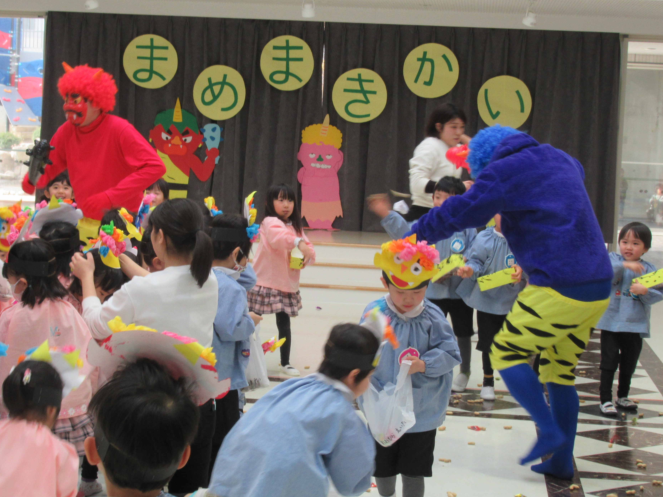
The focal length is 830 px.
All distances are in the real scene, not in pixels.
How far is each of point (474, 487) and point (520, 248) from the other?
39.7 inches

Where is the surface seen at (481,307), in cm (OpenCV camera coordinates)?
(79, 31, 440)

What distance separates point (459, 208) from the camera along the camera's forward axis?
10.1 ft

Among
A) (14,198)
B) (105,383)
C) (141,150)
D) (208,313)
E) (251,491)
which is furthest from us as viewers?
(14,198)

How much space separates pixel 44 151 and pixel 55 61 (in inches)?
199

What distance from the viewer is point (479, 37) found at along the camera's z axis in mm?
8198

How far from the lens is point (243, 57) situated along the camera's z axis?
8.37m

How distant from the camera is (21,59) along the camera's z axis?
8.70 m

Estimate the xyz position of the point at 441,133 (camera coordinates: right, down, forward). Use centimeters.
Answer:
(62, -65, 467)

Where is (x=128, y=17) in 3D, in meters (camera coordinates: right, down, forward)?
(-2.07, -2.36, 8.32)

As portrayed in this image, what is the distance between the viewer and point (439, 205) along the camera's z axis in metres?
3.81

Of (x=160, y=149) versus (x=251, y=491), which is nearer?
(x=251, y=491)

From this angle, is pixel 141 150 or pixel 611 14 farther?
pixel 611 14

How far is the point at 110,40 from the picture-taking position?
832 cm

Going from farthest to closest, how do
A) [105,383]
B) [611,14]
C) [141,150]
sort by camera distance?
[611,14] → [141,150] → [105,383]

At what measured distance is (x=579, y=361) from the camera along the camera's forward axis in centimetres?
543

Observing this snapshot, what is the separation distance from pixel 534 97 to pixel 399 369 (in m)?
6.10

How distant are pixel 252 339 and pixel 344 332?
1.15 m

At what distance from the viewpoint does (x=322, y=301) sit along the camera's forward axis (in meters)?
7.21

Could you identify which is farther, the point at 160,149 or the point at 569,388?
the point at 160,149

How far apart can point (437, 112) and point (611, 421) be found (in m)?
1.88

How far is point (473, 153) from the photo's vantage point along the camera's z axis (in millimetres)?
3255

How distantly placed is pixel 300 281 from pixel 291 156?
1563 mm
